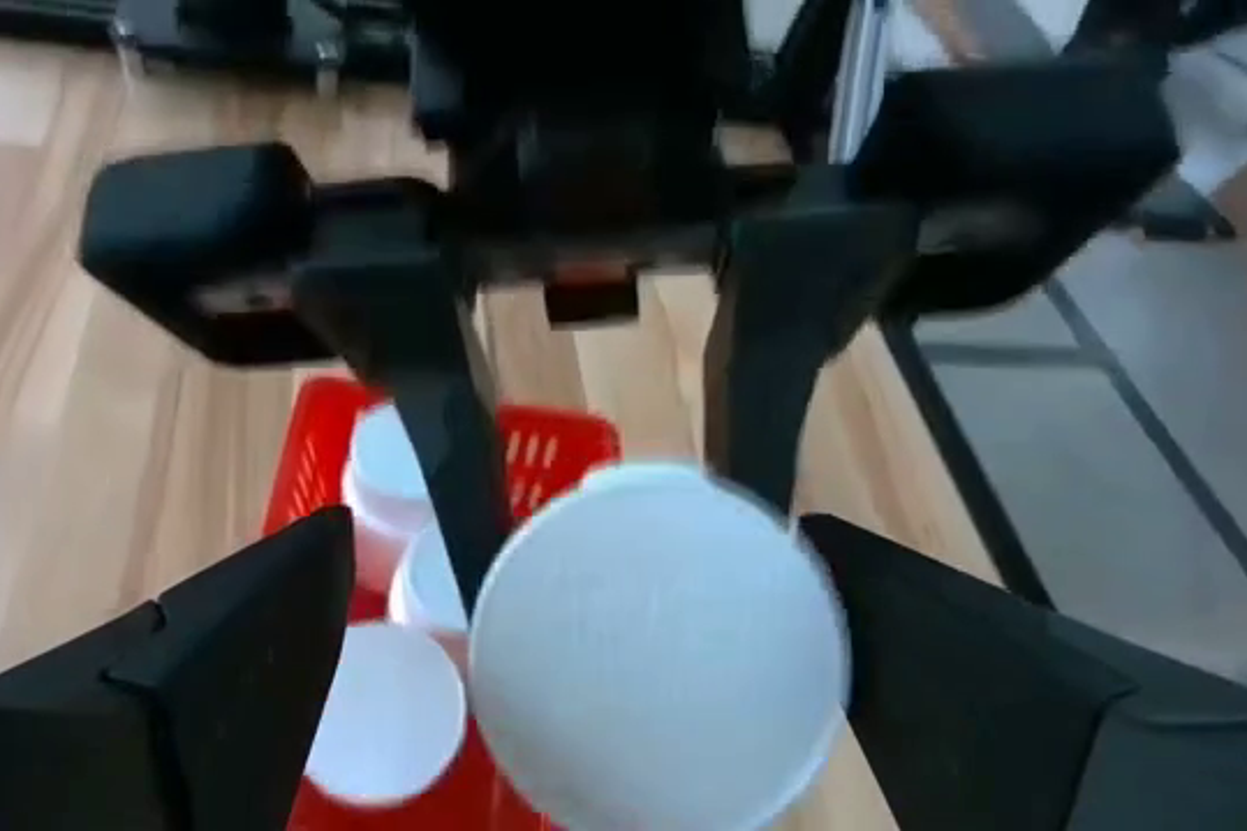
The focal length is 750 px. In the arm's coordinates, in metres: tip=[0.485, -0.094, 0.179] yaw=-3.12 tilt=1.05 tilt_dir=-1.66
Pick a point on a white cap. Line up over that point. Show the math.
White cap: pixel (658, 635)
Spot straight below the gripper: (587, 552)
Error right in the picture ≈ 0.004 m
Error up in the picture ≈ -0.018 m
Picture right, in the arm's axes = (cos(yaw), sin(yaw)) = (cos(-3.12), sin(-3.12)) = (-1.000, -0.022)
Picture up, in the arm's axes = (-sin(yaw), cos(yaw)) = (0.022, -1.000)
Move = error right × picture right + error up × picture up = 0.004 × (-1.000, -0.022) + (-0.018) × (0.022, -1.000) = (-0.004, 0.018) m
Target = tip + move = (0.485, -0.094) + (-0.004, 0.018) = (0.481, -0.076) m
Distance to move = √((-0.004)² + 0.018²) = 0.018 m
Lined up before moving (within 0.02 m)? 0.018 < 0.02, so yes
